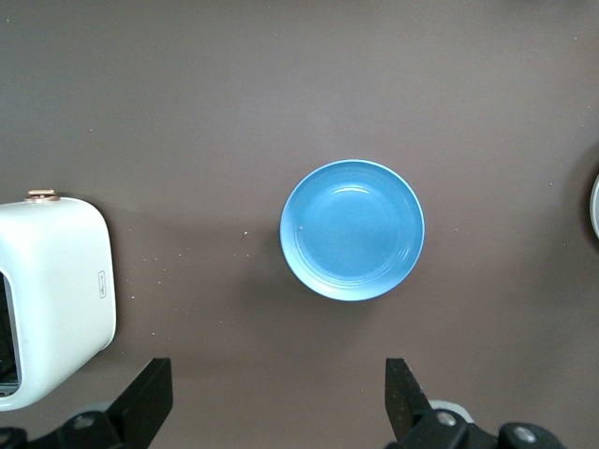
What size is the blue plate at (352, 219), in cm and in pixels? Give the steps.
Physical span ≈ 19.8 cm
Edge pixels: (280, 230), (424, 230)
Apparent span = 424 − 280 = 144 px
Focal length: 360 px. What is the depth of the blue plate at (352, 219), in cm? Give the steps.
Distance = focal length × physical span ÷ apparent span = 360 × 19.8 ÷ 144 = 49.5 cm
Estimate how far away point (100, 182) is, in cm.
51.4
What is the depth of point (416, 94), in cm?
49.2
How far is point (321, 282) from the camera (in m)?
0.519
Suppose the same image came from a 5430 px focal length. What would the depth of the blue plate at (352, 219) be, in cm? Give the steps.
Distance = focal length × physical span ÷ apparent span = 5430 × 19.8 ÷ 144 = 746.6 cm
